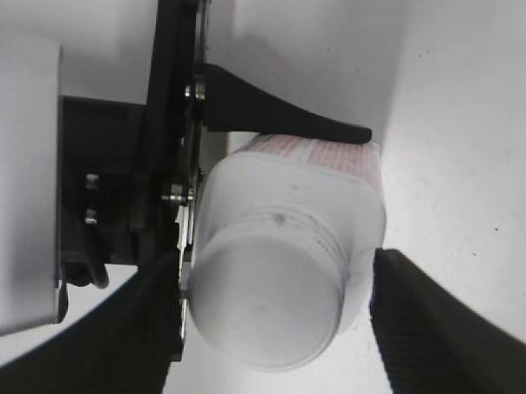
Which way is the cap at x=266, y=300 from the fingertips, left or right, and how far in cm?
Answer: left: 0.3
